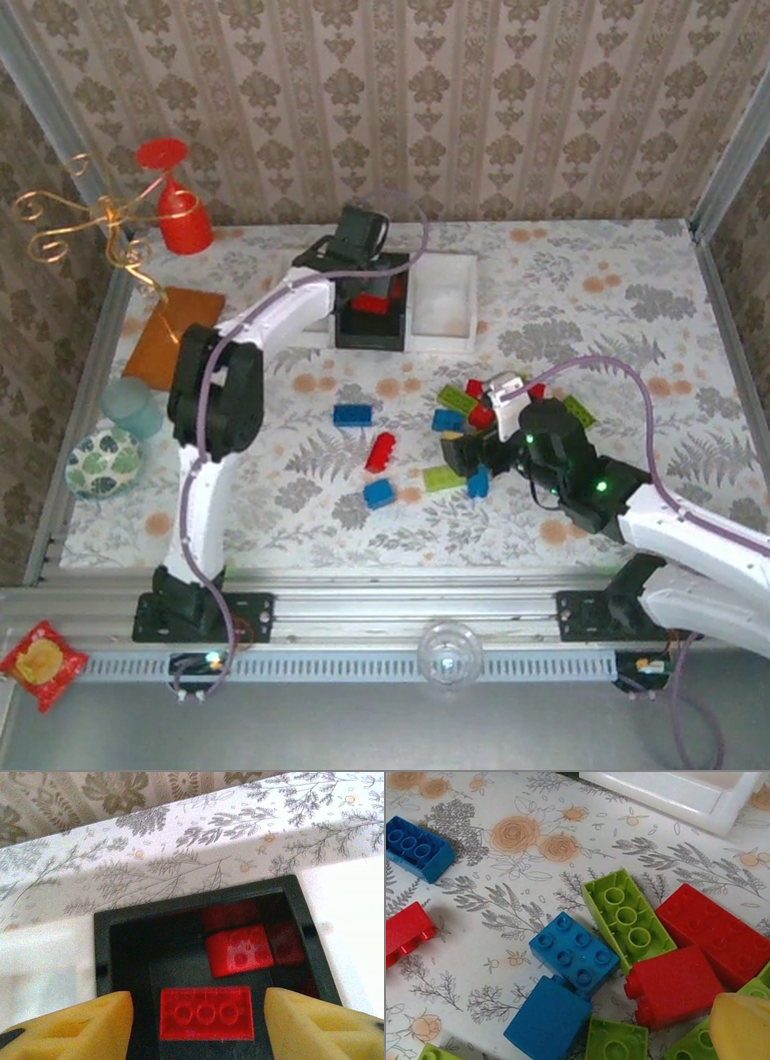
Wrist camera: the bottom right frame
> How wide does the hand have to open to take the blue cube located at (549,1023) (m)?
0.033
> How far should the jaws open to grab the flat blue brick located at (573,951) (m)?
0.034
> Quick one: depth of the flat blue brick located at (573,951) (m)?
0.217
